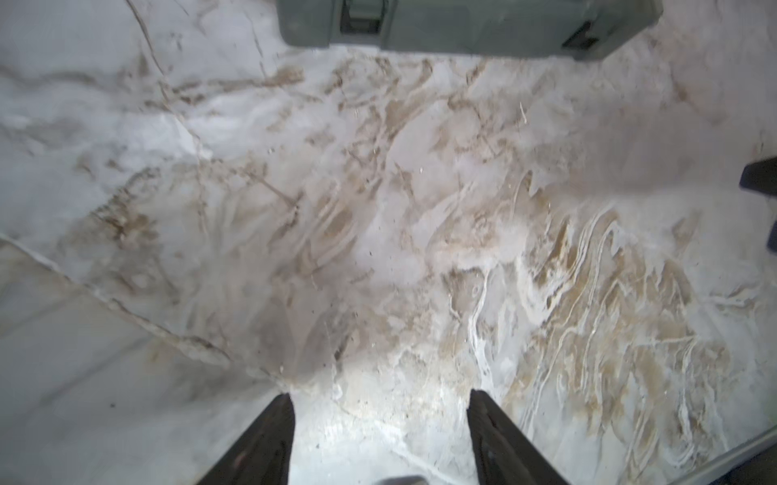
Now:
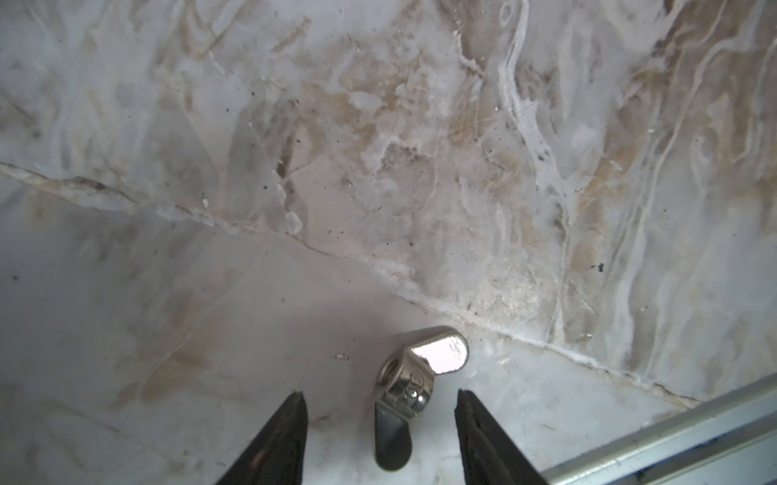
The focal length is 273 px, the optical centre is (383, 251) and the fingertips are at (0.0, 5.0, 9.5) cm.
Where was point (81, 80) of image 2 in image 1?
[222, 274]
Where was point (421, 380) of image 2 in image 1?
out of view
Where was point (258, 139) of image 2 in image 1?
[327, 333]
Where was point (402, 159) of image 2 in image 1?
[411, 361]
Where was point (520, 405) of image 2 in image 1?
out of view
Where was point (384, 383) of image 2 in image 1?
out of view
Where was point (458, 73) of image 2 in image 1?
[448, 317]
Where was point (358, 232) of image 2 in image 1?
[376, 404]
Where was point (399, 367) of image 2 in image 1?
out of view
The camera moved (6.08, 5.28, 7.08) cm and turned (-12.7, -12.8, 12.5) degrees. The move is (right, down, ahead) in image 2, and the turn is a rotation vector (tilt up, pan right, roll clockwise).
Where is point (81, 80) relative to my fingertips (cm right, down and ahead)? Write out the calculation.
Match in image 1: (222, 274)
Lens distortion: small
Without the rotation = (222, 274) rotated by (12.7, 12.8, -12.5) degrees = (298, 239)
Parallax in x = 298 − 81 = 217 px
Pixels from centre = 298 − 383 = -85 px
Depth = (focal length × move right − pixels from centre × move ahead) ÷ parallax = (273 × 6.08 − (-85) × 7.08) ÷ 217 = (1659.84 − (-601.8)) ÷ 217 = 2261.64 ÷ 217 = 10.4 cm
Right of the camera ≈ -11.5 cm
Down from the camera ≈ -6.2 cm
From the fingertips = (right, down, depth) − fingertips = (-11.5, -6.2, 10.4) − (0.0, 5.0, 9.5) = (-11.5, -11.2, 0.9) cm
Is that point where the fingertips would close? no
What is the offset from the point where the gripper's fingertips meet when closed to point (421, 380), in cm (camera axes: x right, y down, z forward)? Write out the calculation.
Match in image 1: out of view, so can't triangulate
Depth by eye ≈ 10.3 cm
Right of the camera ≈ 1.4 cm
Down from the camera ≈ 4.6 cm
From the fingertips = (right, down, depth) − fingertips = (1.4, 4.6, 10.3) − (0.0, 5.0, 9.5) = (1.4, -0.4, 0.8) cm
Is that point where the fingertips would close? maybe
